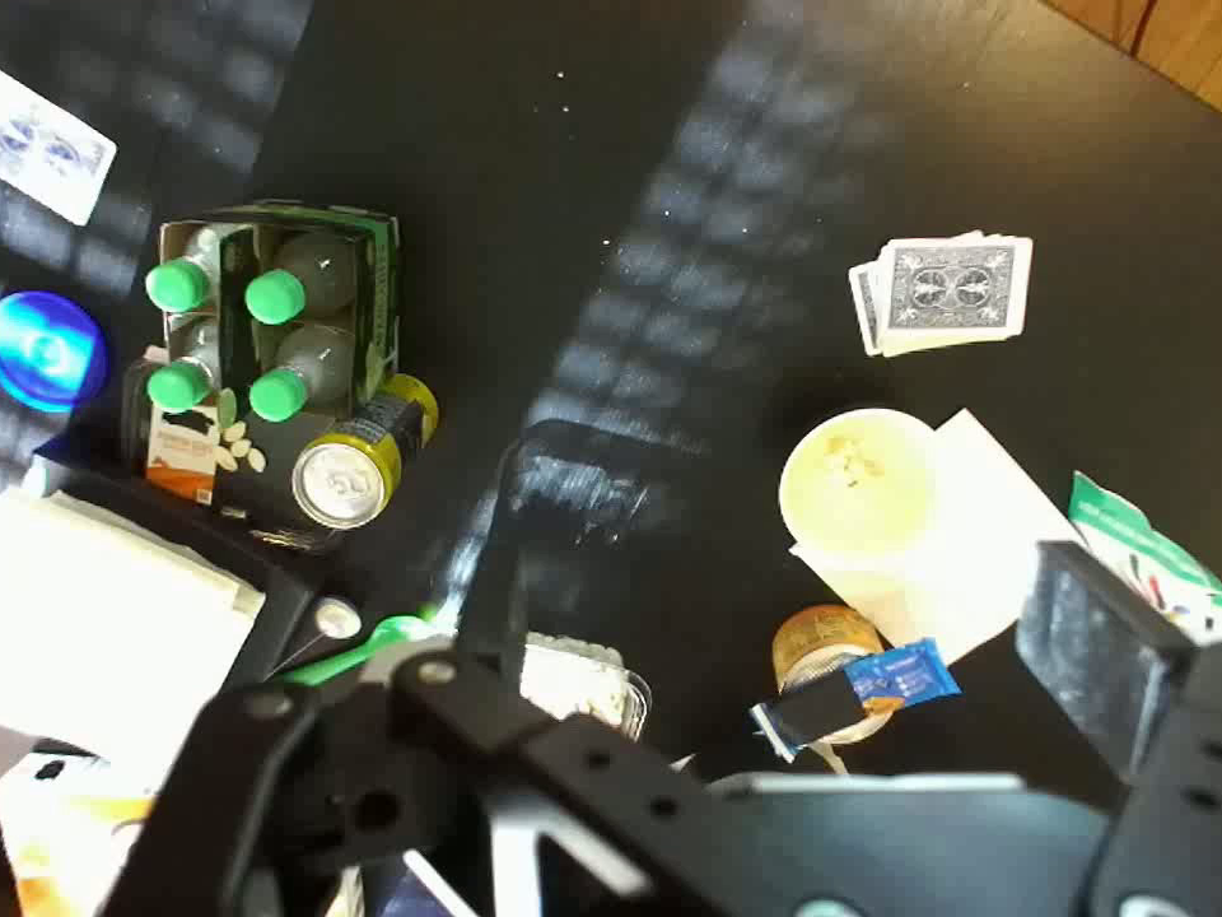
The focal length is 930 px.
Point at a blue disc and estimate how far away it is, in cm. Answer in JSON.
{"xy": [43, 350], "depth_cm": 67.7}
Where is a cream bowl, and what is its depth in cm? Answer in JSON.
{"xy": [858, 476], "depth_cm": 67.1}
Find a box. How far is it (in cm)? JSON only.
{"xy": [383, 287], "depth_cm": 60.9}
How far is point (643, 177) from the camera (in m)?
0.616
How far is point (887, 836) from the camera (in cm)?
8.9
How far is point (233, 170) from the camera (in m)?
0.631
